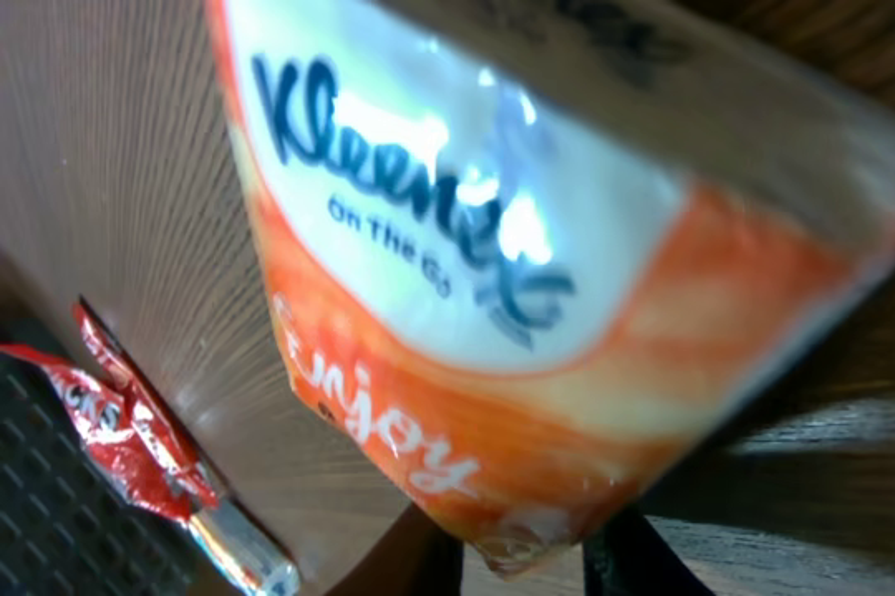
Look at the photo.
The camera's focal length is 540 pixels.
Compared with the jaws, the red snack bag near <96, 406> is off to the left.
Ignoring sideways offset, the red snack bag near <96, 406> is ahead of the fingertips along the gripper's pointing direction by 21.3 centimeters.
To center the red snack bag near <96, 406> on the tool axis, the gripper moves 28.1 centimeters to the left and 13.8 centimeters down.
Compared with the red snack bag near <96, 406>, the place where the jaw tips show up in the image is lower.
